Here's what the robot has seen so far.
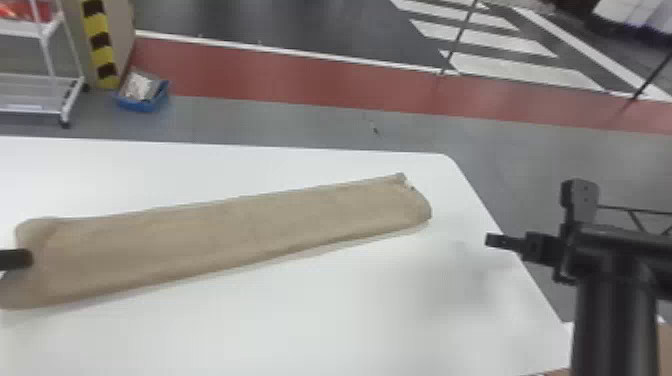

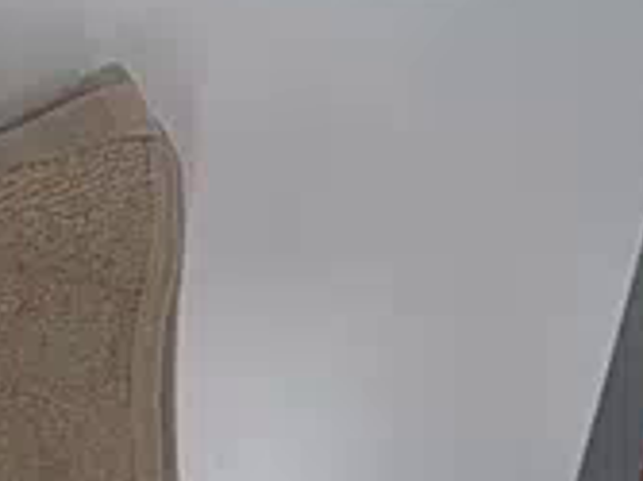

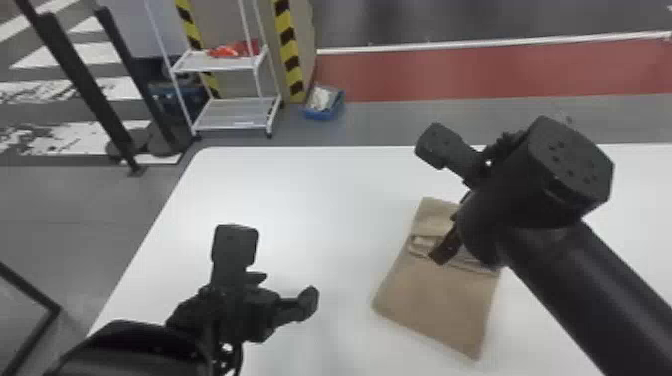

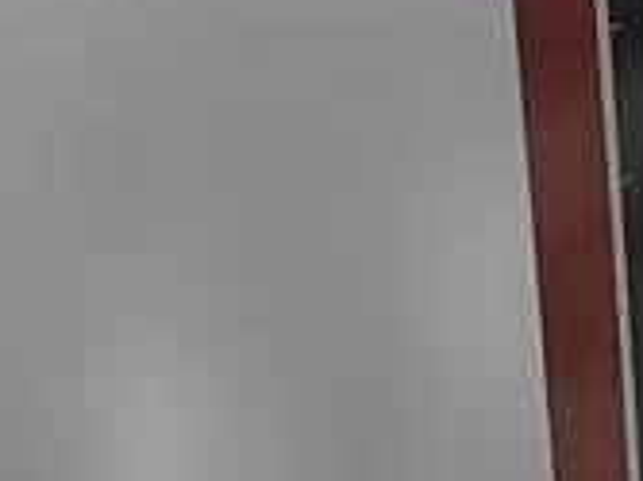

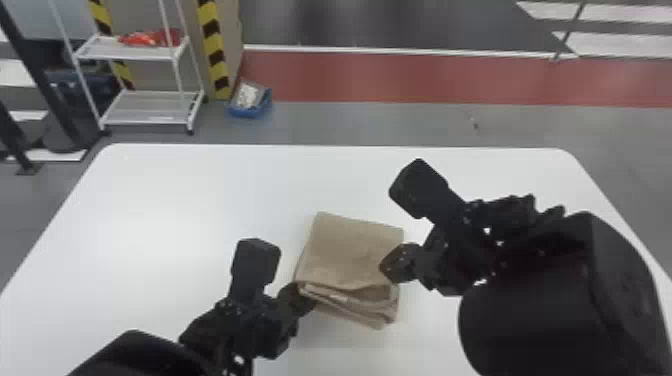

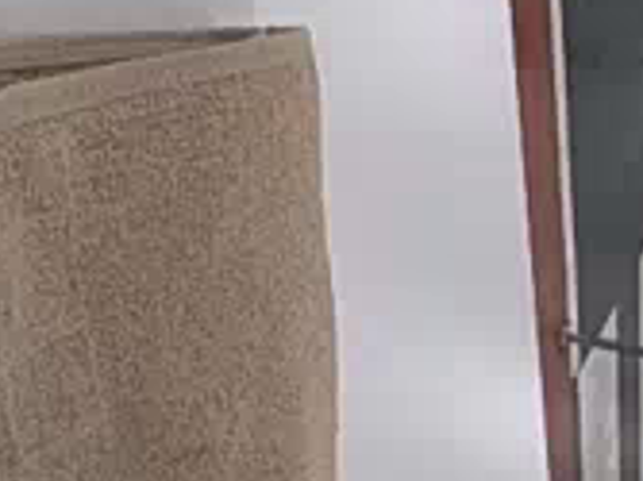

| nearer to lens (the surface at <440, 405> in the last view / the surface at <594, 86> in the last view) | the surface at <440, 405> in the last view |
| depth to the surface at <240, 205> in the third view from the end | 13 inches |
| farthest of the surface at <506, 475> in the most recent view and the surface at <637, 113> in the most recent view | the surface at <637, 113> in the most recent view |
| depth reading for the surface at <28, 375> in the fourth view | 10 inches |
